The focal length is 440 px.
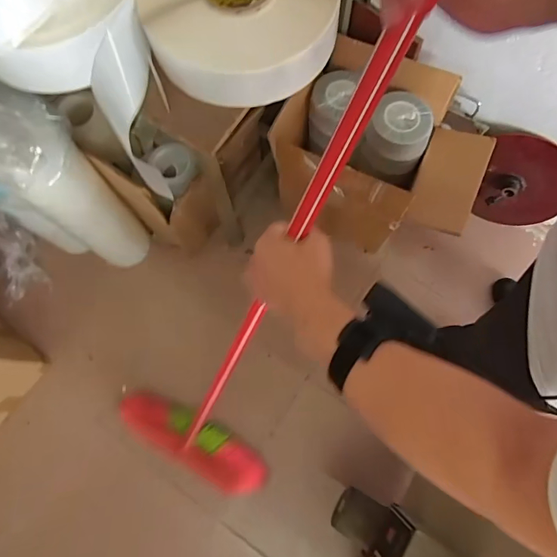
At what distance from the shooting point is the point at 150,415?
1.093 meters

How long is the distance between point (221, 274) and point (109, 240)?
1.074 ft

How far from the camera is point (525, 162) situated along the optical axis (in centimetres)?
107.3

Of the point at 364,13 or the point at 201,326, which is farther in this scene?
the point at 201,326

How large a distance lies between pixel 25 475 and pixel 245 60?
1.152 m

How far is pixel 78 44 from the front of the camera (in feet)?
1.596

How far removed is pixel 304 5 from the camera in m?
0.465

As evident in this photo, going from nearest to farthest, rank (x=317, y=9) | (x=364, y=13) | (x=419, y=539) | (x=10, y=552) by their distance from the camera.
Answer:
(x=317, y=9) < (x=419, y=539) < (x=364, y=13) < (x=10, y=552)

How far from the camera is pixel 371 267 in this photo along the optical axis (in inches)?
48.94

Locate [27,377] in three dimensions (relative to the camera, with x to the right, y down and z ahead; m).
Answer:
(-0.630, 0.244, 1.150)

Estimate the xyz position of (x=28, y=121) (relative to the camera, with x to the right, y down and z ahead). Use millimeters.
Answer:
(-388, -247, 679)

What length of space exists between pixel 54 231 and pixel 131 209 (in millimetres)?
180

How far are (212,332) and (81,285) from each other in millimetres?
383

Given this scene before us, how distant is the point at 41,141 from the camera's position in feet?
2.340

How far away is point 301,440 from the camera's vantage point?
115.5 centimetres

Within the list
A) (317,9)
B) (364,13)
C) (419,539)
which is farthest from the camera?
(364,13)

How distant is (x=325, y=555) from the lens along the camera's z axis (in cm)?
109.5

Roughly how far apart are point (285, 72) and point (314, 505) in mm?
1026

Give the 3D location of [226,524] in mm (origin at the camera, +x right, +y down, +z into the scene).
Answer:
(-124, 595, 1120)

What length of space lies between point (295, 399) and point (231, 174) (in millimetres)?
620

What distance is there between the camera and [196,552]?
110.5 cm

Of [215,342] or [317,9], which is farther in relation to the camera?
[215,342]

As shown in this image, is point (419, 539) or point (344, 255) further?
point (344, 255)
